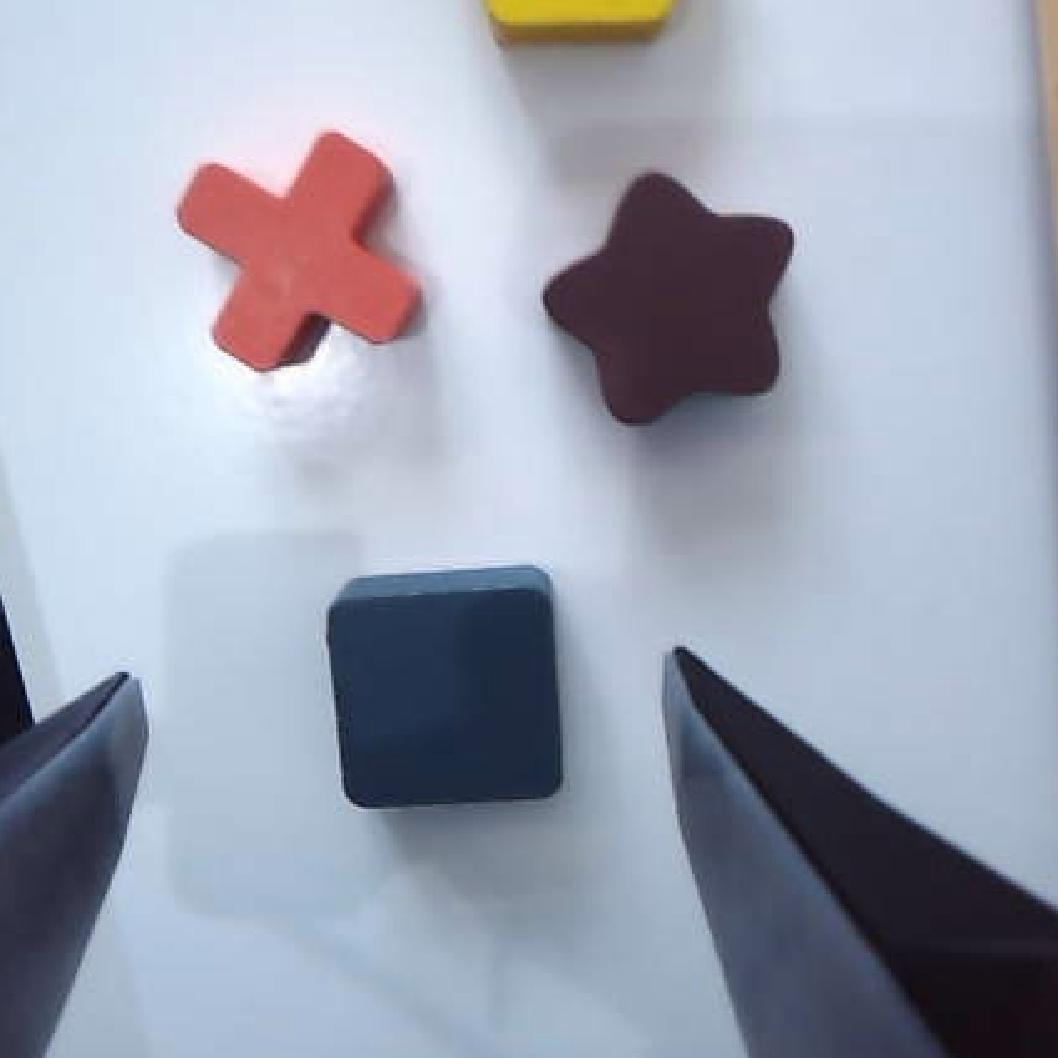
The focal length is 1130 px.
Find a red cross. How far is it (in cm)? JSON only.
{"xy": [299, 252], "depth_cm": 16.1}
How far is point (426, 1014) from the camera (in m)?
0.196
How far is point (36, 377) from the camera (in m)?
0.180
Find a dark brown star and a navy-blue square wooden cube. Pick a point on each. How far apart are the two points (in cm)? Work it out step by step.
Dark brown star: at (670, 297), depth ≈ 15.8 cm
Navy-blue square wooden cube: at (444, 675), depth ≈ 16.7 cm
Difference across the image ≈ 6.3 cm
Depth difference = 16.7 - 15.8 = 0.9 cm
Straight-line distance = √(difference across the image² + depth difference²) = √(6.3² + 0.9²) = 6.4 cm
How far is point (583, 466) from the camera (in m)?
0.176
